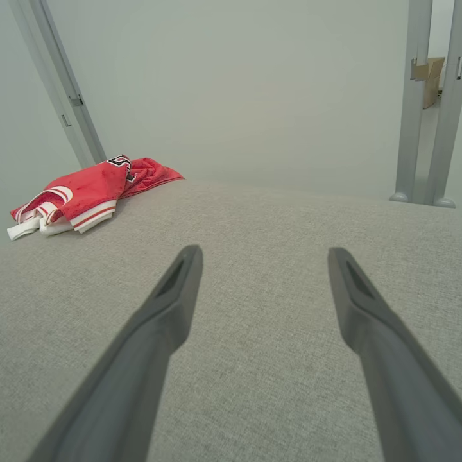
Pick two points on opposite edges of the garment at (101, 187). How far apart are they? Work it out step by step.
Actual size ≈ 27.9 cm
Endpoints: (11, 238), (153, 159)
Size in pixels = √((153 − 11)² + (238 − 159)²) = 162 px
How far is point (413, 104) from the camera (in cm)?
59.0
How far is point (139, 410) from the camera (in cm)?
6.2
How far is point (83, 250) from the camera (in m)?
0.405
